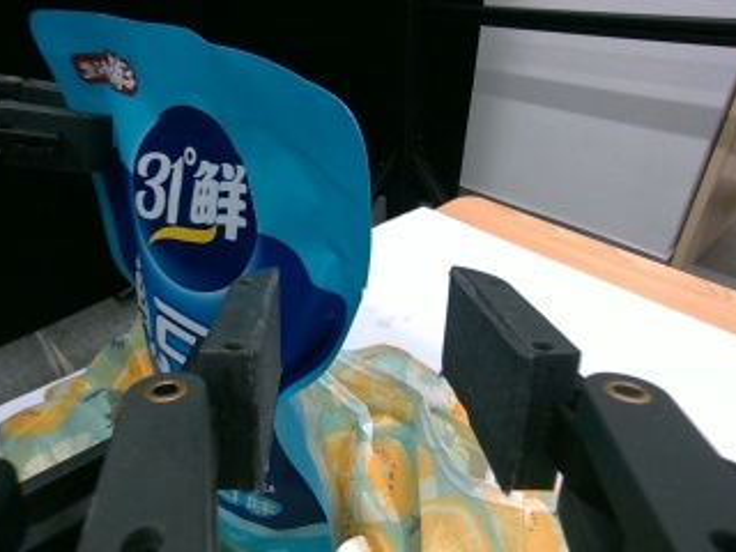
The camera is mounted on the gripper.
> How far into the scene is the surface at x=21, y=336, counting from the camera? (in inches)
~46.7 in.
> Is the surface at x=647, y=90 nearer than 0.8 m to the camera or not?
No.
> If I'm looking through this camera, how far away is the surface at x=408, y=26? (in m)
~1.319 m.
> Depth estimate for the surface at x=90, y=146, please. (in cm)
~19.6 cm.
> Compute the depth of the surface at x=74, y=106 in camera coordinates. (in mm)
~200 mm.
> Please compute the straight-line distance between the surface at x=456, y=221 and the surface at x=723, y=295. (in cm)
~24.6 cm.
